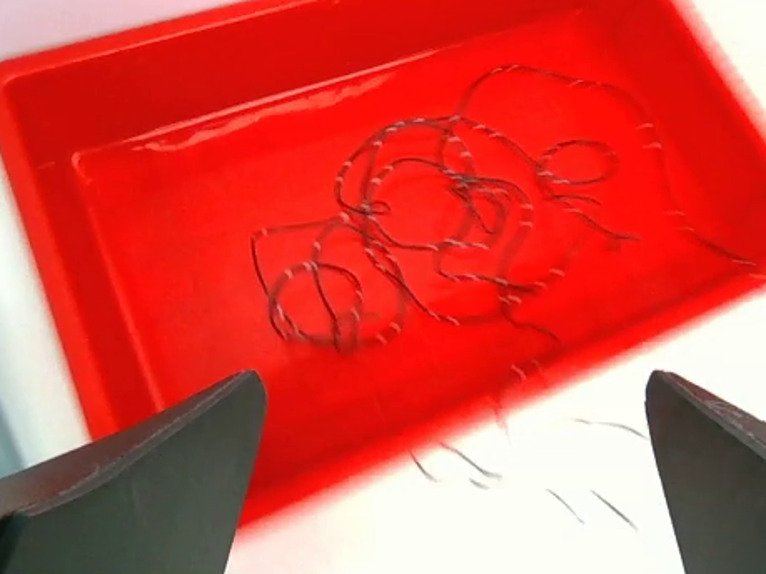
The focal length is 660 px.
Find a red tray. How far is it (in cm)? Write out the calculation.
Position in the image: (161, 142)
Edges: (54, 313), (735, 93)
Apparent size = √((735 - 54)² + (313 - 93)²) = 716 px
Actual size ≈ 43.1 cm
Distance = focal length · actual size / apparent size = 660 · 43.1 / 716 = 39.7 cm
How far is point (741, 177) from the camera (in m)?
0.441
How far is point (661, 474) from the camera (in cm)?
13.9
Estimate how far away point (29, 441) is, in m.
0.367
